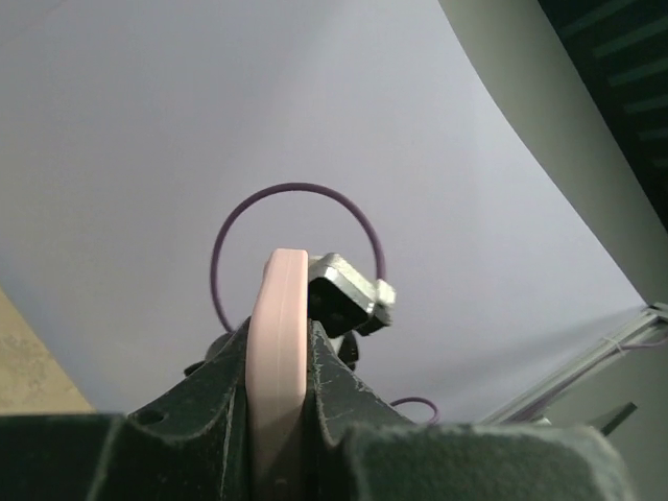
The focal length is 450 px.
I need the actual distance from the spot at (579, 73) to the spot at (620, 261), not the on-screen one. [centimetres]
96.2 centimeters.
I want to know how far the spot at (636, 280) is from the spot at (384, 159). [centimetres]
215.7 centimeters.
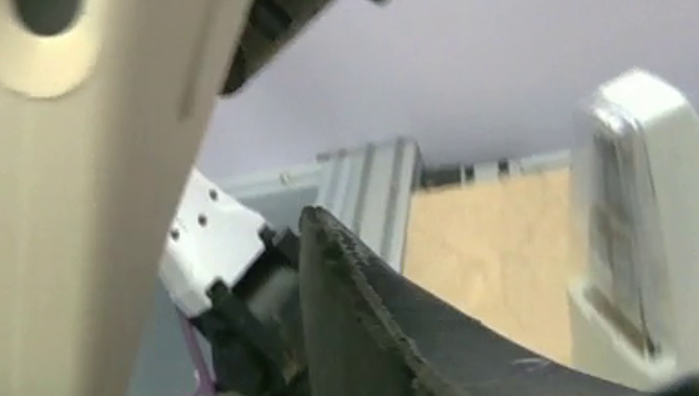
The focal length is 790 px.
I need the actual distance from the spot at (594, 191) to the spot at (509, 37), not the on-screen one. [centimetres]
29.0 centimeters.
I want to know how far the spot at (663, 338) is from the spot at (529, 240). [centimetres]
19.4 centimeters.
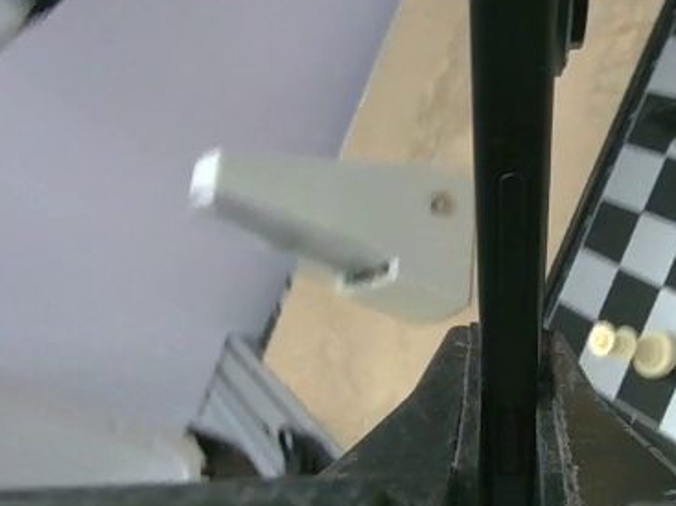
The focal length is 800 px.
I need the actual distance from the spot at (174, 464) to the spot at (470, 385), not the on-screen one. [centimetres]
47.7 centimeters.
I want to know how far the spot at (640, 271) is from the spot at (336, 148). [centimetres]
48.5 centimeters.
